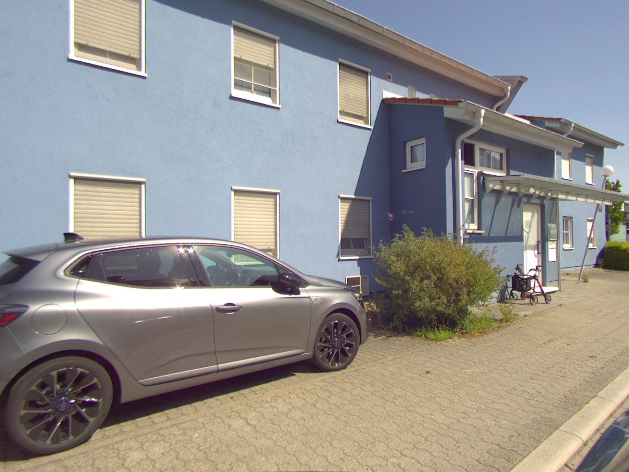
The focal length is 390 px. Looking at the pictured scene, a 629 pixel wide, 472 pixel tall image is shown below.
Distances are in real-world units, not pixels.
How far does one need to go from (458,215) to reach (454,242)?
4.32 feet

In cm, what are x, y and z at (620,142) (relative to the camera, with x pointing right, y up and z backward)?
(1407, 412, -1807)

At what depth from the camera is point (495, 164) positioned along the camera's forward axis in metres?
9.21

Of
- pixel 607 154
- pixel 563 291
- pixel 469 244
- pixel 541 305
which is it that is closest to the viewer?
pixel 469 244

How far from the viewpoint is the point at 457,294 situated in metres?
6.64

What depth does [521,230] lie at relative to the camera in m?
9.47

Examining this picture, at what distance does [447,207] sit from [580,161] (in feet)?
41.7

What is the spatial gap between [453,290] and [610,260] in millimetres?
16300

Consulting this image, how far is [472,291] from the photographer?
6130 millimetres

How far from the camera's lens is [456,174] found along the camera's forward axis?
26.0 ft

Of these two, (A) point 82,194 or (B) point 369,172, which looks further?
(B) point 369,172

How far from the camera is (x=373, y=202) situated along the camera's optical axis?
28.3 ft

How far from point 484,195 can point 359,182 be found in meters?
2.78

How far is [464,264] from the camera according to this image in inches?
243

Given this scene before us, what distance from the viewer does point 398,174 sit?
28.7ft

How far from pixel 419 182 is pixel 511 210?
2.60 m

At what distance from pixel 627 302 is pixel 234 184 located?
867 centimetres

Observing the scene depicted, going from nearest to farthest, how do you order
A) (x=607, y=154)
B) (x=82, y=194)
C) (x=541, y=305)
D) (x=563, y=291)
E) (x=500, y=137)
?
1. (x=82, y=194)
2. (x=541, y=305)
3. (x=500, y=137)
4. (x=563, y=291)
5. (x=607, y=154)

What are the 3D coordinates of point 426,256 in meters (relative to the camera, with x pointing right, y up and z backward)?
(1.71, -0.30, -5.96)

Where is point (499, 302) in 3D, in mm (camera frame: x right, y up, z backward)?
(4050, -1399, -8614)

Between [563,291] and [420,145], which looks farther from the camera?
[563,291]

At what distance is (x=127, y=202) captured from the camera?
5.69 metres

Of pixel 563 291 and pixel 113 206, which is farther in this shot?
pixel 563 291
